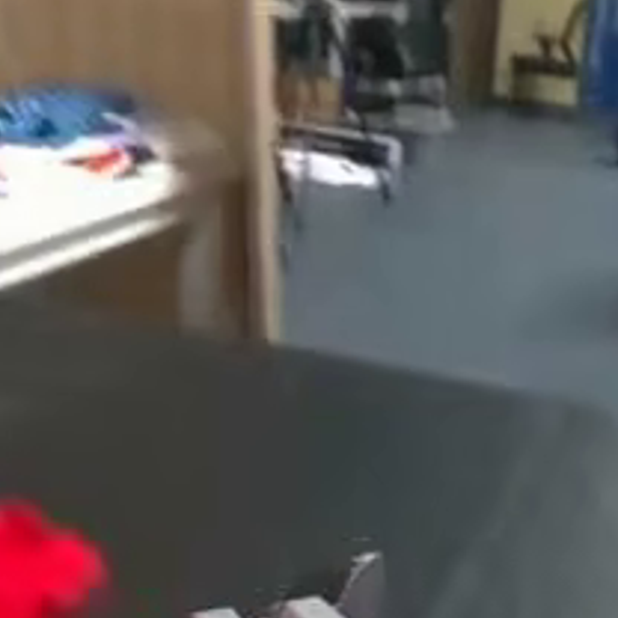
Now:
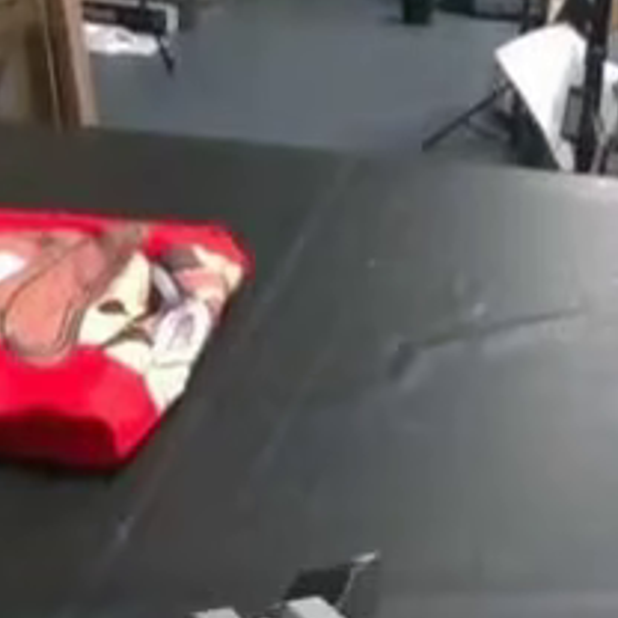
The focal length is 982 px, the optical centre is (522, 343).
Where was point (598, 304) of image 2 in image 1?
out of view
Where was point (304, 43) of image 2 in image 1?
[519, 181]
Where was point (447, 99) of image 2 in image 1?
out of view
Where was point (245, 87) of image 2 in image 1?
[456, 224]
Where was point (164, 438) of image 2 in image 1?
out of view
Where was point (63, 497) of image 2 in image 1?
out of view
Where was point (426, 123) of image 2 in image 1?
out of view
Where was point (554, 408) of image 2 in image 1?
out of view
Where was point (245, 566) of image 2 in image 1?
out of view
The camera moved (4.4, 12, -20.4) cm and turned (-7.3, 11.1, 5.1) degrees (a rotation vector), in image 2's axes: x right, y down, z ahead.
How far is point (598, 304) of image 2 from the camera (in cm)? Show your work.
Match in image 1: out of view, so can't triangulate
Depth: about 60.5 cm
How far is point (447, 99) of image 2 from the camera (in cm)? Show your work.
Match in image 1: out of view, so can't triangulate
Depth: about 424.3 cm
